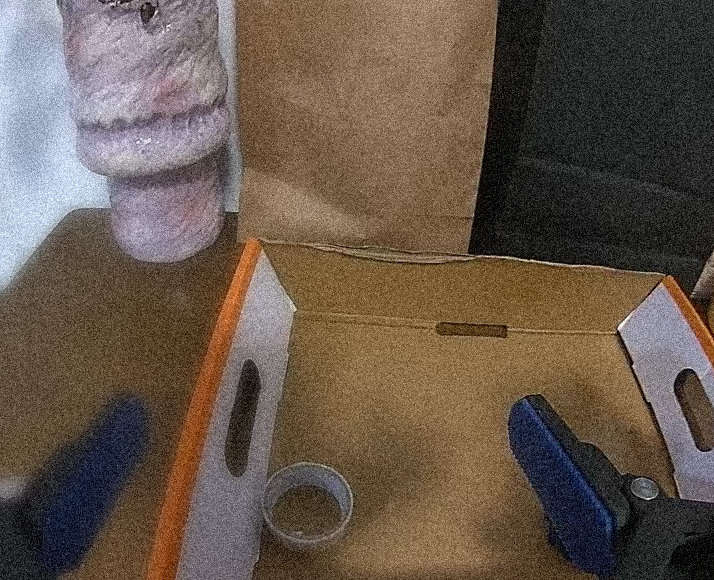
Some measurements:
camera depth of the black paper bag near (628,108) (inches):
10
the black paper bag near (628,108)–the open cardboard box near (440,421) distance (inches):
10
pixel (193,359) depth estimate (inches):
11
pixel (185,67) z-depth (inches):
10
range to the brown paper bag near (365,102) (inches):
12
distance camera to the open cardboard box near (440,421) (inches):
10
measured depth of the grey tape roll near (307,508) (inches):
8
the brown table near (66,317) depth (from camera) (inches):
11
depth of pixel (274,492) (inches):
8
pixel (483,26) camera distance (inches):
10
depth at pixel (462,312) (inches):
12
